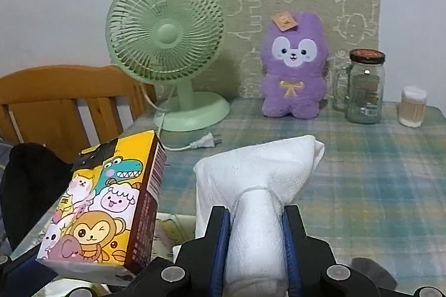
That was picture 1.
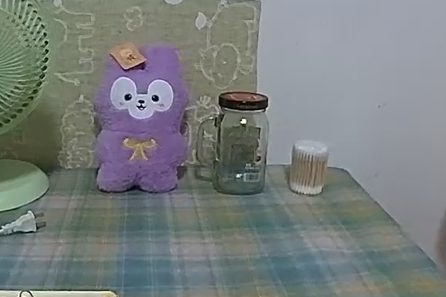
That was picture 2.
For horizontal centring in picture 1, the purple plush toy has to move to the left.
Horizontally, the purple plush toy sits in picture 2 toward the left.
